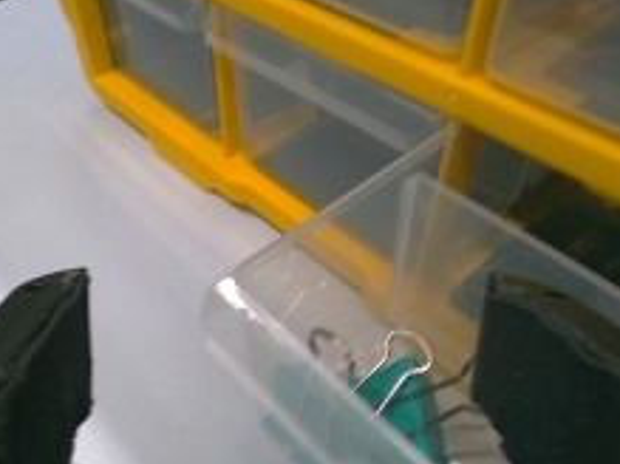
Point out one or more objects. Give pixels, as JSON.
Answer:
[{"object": "drawer", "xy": [360, 391]}]

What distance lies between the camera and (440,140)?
197 mm

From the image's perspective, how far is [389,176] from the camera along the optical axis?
18.2 centimetres

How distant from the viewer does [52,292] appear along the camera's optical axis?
84 mm

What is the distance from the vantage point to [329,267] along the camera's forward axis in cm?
19.0

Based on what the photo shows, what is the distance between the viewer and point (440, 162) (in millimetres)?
204

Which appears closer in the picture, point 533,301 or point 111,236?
point 533,301

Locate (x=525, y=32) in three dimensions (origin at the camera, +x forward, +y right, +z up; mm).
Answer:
(171, 54, 51)

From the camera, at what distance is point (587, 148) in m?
0.167

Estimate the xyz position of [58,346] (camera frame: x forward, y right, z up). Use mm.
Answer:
(77, -33, -15)

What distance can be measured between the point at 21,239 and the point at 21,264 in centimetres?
1.9

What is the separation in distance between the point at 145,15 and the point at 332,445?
0.263 meters

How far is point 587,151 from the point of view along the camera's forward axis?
167mm

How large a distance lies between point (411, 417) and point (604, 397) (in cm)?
16.2

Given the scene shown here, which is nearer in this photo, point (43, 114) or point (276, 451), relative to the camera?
point (276, 451)

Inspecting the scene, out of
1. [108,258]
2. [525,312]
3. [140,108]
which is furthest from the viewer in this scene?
[140,108]

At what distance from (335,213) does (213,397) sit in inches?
4.42

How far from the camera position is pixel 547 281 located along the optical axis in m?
0.173
